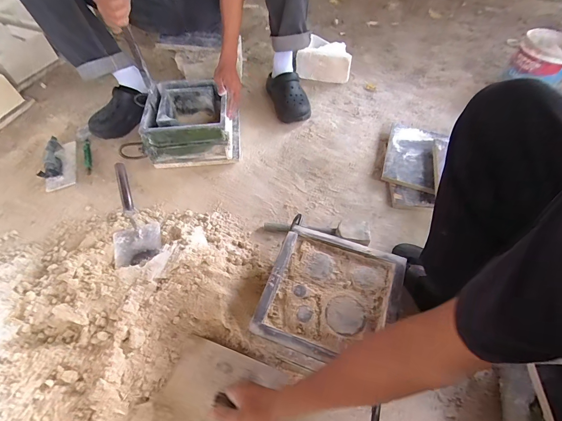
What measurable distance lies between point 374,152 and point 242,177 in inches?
16.20

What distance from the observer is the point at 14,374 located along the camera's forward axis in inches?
21.10

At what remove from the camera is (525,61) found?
3.454ft

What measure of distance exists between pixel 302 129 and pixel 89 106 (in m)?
0.757

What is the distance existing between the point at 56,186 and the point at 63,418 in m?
0.602

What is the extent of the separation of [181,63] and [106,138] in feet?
1.170

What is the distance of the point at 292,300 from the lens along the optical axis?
1.864ft

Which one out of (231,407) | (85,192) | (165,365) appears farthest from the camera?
(85,192)

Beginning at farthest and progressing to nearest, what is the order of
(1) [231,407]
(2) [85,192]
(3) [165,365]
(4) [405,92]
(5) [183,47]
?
1. (4) [405,92]
2. (5) [183,47]
3. (2) [85,192]
4. (3) [165,365]
5. (1) [231,407]

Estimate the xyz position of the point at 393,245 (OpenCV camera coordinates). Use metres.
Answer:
(0.286, 0.089, 0.770)

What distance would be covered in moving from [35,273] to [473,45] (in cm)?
190.3

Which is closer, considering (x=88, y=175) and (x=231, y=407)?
(x=231, y=407)

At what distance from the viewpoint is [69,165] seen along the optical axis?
2.907 feet

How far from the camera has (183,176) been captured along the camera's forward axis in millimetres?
861

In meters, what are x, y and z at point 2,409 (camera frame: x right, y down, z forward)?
(-0.454, 0.325, 0.493)

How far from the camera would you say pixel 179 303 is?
2.057 feet

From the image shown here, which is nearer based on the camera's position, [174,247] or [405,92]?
[174,247]

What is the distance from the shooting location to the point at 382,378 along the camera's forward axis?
366 mm

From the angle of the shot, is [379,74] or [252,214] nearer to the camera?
[252,214]

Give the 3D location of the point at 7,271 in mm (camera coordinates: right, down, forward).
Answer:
(-604, 135, 669)

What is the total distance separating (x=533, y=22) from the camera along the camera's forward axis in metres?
1.668

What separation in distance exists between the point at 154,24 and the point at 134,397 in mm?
974

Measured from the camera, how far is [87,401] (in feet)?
1.740
